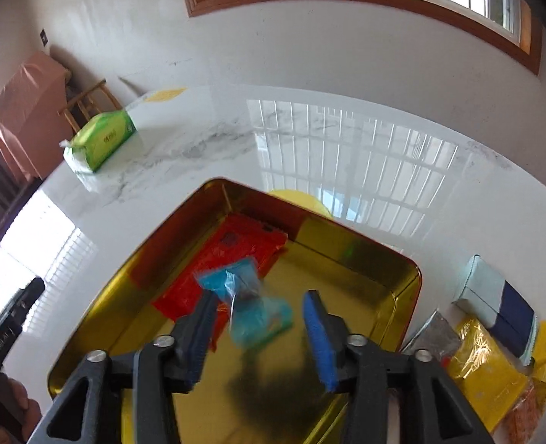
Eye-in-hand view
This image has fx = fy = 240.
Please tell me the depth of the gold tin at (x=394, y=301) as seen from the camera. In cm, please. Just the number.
15.0

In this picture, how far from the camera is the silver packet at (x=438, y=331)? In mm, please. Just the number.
113

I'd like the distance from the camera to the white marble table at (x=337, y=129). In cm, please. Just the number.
30.7

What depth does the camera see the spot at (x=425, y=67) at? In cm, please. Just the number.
59.7

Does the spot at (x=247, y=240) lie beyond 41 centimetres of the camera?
No

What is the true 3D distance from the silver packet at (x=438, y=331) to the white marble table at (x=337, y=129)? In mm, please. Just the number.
279

